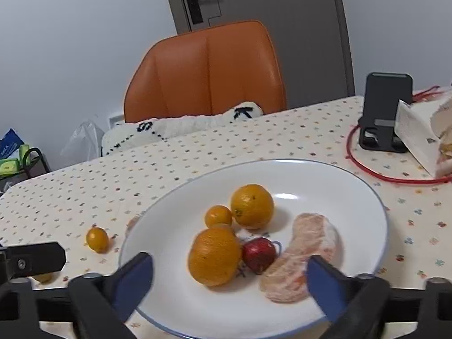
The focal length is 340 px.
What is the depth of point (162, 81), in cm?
89.5
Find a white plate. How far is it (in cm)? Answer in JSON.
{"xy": [234, 313], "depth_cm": 22.0}
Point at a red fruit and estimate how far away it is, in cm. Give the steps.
Location: (259, 252)
Endpoints: (246, 265), (270, 241)
Apparent size = sqrt((270 - 246)^2 + (265 - 241)^2) = 34 px
Physical size: about 2.5 cm
Distance from the camera = focal length * physical size / apparent size = 340 * 2.5 / 34 = 25.0 cm
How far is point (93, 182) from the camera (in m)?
0.493
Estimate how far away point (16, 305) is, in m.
0.074
